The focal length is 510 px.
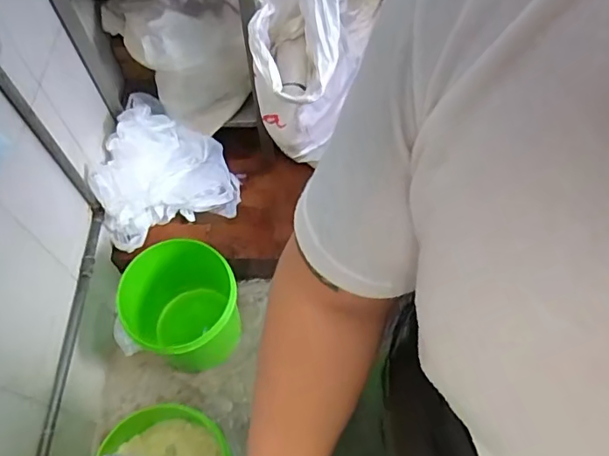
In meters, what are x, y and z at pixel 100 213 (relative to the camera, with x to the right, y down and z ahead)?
(-0.540, -0.038, 1.314)

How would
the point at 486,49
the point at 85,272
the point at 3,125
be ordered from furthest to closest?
1. the point at 85,272
2. the point at 3,125
3. the point at 486,49

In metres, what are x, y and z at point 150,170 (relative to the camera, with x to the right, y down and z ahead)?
(-0.428, -0.159, 1.393)

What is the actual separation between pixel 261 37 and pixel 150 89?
49.0cm

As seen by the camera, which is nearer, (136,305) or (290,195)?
(136,305)

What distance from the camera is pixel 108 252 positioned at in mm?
1426

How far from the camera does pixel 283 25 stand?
1.375 meters

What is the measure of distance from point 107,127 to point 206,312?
593mm

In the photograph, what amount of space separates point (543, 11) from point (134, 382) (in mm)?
1467

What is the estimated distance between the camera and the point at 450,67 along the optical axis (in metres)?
0.205

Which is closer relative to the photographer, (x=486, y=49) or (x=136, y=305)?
(x=486, y=49)

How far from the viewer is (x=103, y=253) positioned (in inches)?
56.26

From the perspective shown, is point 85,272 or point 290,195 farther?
point 290,195

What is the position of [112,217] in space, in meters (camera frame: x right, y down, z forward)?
(-0.520, -0.027, 1.346)

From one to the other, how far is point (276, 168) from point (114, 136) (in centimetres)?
50.8

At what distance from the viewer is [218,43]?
1.332 metres

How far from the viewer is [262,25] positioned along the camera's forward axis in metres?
1.078

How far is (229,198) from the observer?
1512 mm

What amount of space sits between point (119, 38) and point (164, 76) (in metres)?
0.212

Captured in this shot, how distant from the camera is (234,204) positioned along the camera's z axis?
1514 mm

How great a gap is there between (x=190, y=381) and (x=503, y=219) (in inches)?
52.84

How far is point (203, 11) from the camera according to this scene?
1247 mm

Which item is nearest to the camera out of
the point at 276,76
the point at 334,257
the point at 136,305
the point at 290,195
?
the point at 334,257
